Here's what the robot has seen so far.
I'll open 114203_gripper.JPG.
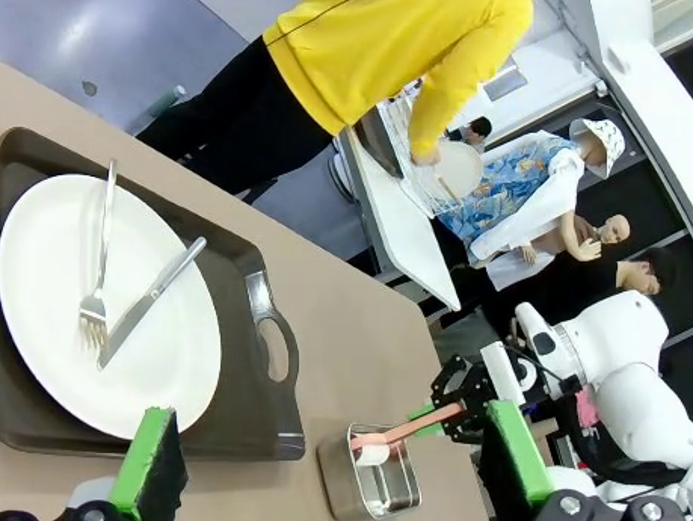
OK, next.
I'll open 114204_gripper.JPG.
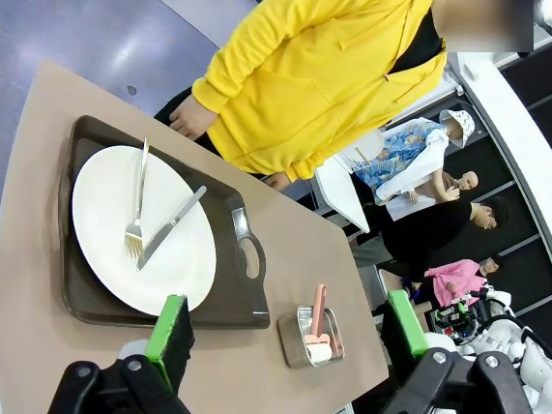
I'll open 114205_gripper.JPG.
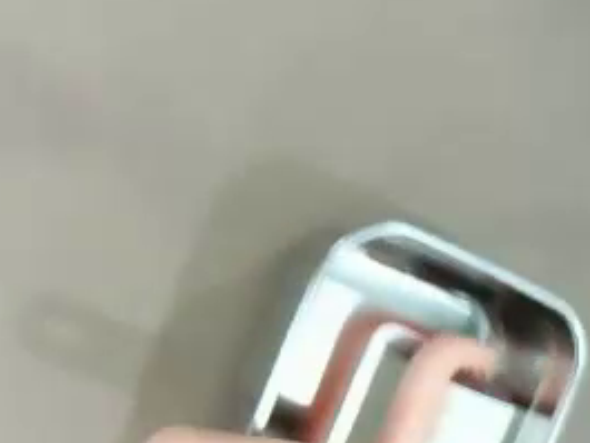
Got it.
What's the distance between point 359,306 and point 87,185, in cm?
12
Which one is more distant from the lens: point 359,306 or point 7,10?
point 359,306
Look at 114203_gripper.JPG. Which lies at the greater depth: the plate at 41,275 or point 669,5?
point 669,5
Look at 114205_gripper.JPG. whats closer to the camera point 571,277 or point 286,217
point 286,217
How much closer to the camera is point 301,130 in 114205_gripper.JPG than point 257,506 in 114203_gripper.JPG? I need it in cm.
21
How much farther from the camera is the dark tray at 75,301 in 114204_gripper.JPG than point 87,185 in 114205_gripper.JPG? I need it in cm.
5
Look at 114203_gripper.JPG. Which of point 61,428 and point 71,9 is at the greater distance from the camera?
point 71,9
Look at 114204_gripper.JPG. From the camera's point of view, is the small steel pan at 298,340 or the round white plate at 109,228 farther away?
small steel pan
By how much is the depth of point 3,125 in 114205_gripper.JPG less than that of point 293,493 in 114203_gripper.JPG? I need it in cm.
31
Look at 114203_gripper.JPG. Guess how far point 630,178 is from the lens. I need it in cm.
406
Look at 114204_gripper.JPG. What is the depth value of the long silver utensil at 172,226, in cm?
51
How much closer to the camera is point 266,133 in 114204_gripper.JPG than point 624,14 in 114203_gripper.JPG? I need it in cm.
279
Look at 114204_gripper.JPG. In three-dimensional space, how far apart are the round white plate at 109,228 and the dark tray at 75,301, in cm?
11
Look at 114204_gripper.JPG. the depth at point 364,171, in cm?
226
